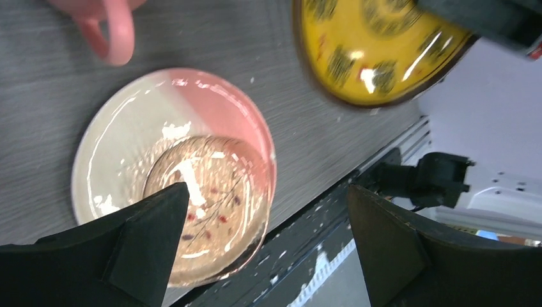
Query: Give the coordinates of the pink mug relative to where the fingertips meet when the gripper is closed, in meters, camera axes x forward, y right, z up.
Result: (0.031, -0.117, 0.112)
